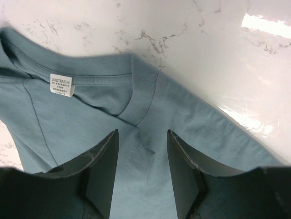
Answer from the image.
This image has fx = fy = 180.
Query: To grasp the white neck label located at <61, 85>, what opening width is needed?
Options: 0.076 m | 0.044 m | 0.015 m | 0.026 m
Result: 0.026 m
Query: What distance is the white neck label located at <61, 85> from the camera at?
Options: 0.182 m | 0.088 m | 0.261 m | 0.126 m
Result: 0.182 m
